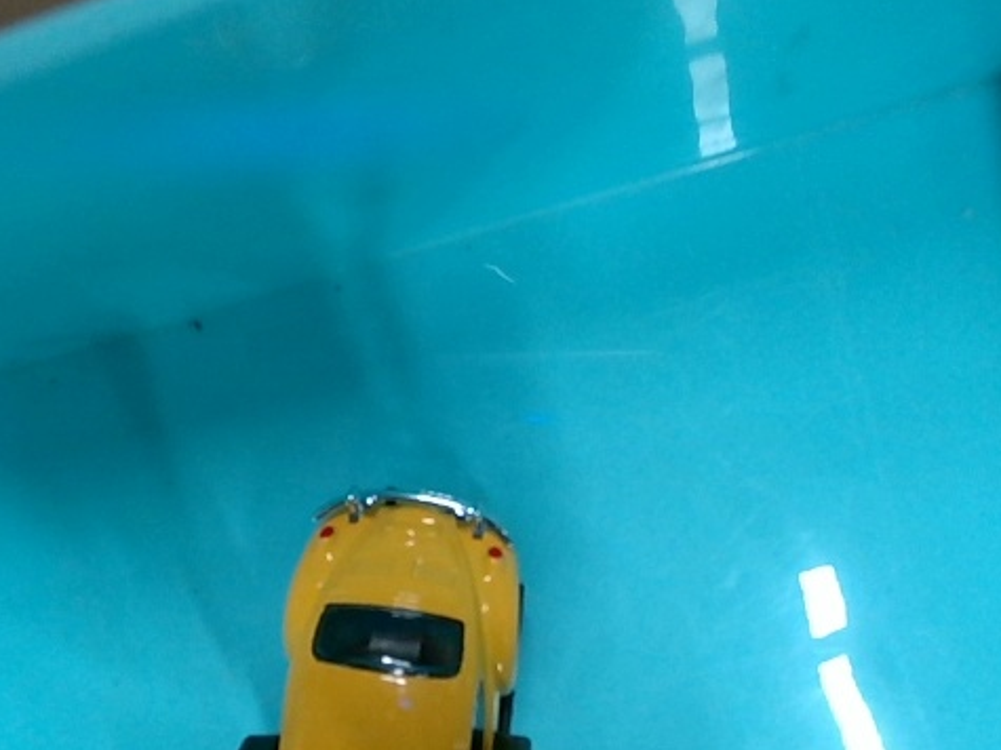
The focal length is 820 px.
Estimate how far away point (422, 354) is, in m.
0.179
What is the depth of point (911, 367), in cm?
16.5
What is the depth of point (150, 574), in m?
0.194
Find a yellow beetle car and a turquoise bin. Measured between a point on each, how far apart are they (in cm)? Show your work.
Yellow beetle car: pixel (403, 620), depth ≈ 14.5 cm
Turquoise bin: pixel (713, 279), depth ≈ 16.9 cm
Gap in the image plane ≈ 9.2 cm
Depth gap = 16.9 - 14.5 = 2.4 cm
Distance = √(gap in the image plane² + depth gap²) = √(9.2² + 2.4²) = 9.5 cm
